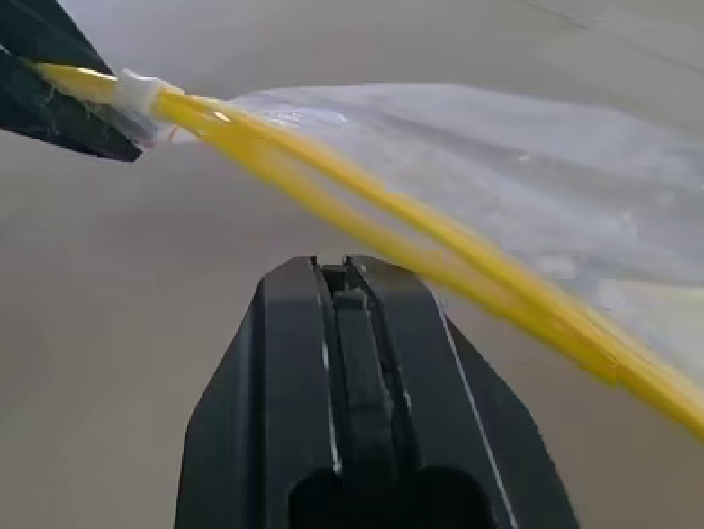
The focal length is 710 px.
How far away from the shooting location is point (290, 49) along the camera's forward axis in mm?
321

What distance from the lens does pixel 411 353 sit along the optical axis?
2.79 inches

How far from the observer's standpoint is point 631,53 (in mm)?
295

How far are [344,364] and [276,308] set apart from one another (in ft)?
0.04

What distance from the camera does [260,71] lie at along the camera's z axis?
30.7 cm

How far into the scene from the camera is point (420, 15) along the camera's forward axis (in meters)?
0.33

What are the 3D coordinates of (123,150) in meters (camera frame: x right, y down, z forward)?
(-0.063, -0.032, 0.190)

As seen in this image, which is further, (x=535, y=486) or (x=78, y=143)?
(x=78, y=143)

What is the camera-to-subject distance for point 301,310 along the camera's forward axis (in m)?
0.08

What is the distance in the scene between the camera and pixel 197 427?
2.65 inches

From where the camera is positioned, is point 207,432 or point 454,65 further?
point 454,65

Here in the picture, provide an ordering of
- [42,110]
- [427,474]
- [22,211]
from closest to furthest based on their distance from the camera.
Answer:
[427,474], [42,110], [22,211]

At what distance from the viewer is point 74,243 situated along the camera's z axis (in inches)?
9.55

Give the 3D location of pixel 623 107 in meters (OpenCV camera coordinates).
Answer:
(0.100, -0.059, 0.272)

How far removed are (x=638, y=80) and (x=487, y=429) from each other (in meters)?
0.25

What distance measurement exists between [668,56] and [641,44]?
0.042ft
